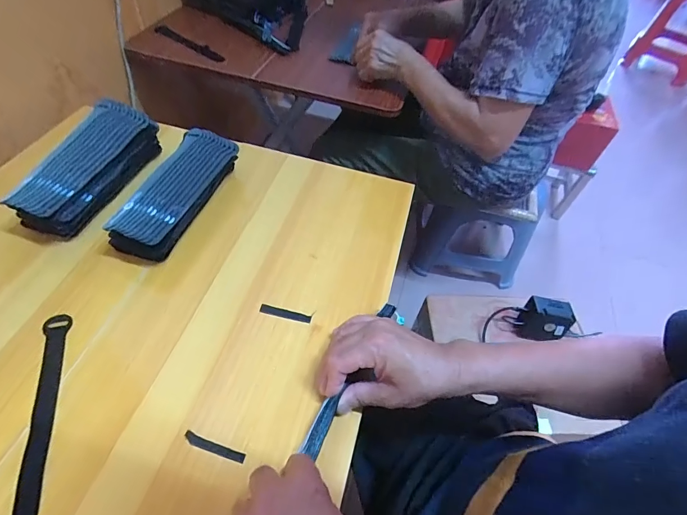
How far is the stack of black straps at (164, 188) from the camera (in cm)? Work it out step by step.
Endpoints: (226, 138), (124, 253)
Physical size: about 20.3 cm
Size in pixels = sqrt((226 - 124)^2 + (253 - 138)^2) = 154 px
Focal length: about 390 px
Depth = focal length * physical size / size in pixels = 390 * 20.3 / 154 = 51.4 cm
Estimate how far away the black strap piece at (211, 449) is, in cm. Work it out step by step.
Endpoints: (184, 435), (244, 460)
Physical size: about 6.1 cm
Size in pixels = sqrt((244 - 184)^2 + (460 - 435)^2) = 65 px
Depth = focal length * physical size / size in pixels = 390 * 6.1 / 65 = 36.6 cm
